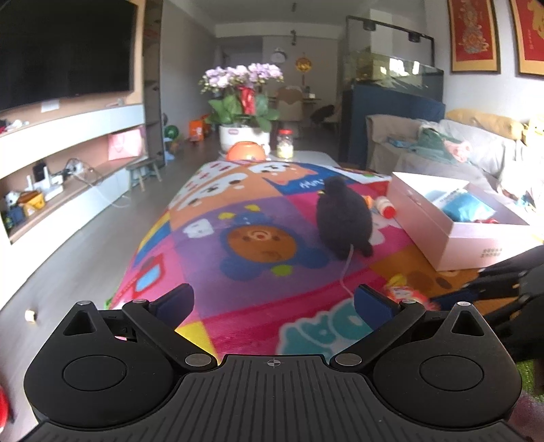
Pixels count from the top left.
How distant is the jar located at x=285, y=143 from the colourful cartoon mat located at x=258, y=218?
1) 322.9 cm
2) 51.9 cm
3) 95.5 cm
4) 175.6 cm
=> 3)
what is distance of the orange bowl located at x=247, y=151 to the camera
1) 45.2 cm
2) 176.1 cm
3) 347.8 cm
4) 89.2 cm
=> 4)
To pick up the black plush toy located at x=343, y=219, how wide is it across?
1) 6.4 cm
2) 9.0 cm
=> 1)
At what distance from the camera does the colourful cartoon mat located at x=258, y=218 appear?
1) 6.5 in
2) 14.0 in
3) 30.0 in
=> 2)
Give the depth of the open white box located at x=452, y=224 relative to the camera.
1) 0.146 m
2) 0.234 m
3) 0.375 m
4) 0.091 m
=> 2)
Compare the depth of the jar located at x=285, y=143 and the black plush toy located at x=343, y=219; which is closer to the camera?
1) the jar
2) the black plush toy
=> 2)
